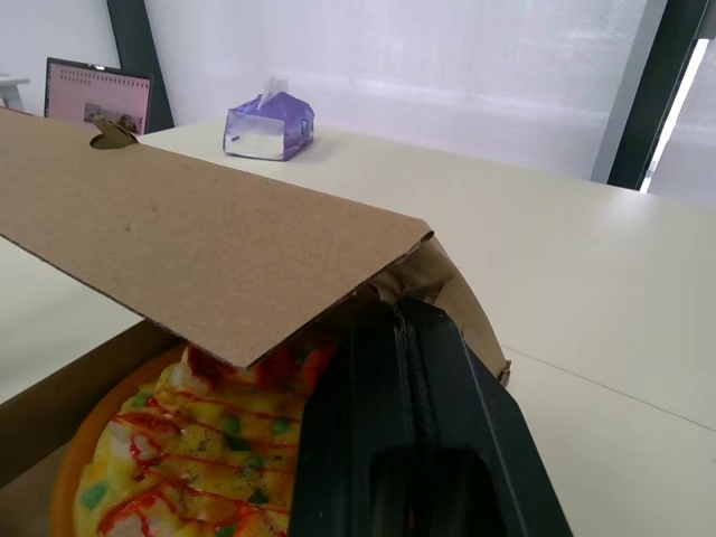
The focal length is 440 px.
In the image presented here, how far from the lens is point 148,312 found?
6.8 cm

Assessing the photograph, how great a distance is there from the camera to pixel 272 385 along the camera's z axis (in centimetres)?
22.2

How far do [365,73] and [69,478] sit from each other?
0.836 metres

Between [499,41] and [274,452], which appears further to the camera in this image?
[499,41]

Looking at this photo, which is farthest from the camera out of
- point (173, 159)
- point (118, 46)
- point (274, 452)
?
point (118, 46)

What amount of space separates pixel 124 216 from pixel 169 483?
13.7 cm

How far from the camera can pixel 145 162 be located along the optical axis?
12.0 centimetres

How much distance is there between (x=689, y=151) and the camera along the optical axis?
65.4 cm

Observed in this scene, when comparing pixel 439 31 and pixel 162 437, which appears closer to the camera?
pixel 162 437

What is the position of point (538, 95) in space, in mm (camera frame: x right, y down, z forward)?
(299, -283, 720)

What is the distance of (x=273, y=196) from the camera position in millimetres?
97

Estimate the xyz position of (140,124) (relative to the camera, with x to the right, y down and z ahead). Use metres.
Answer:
(-0.431, -0.278, 0.854)

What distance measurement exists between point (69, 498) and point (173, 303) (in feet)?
0.574

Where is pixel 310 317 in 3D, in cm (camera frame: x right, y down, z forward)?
(-0.7, 0.8, 6.6)

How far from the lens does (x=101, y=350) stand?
9.47 inches

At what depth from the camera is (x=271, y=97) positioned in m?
0.587

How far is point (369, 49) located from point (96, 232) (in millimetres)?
853

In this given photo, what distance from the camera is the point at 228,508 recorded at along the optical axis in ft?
0.579

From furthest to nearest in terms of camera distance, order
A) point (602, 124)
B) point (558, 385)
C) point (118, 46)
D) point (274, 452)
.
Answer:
point (118, 46) > point (602, 124) > point (558, 385) > point (274, 452)

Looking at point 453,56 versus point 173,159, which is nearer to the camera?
point 173,159

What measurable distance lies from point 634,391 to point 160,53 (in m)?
1.297

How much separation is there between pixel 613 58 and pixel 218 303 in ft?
2.511

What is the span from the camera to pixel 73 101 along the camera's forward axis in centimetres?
91.5
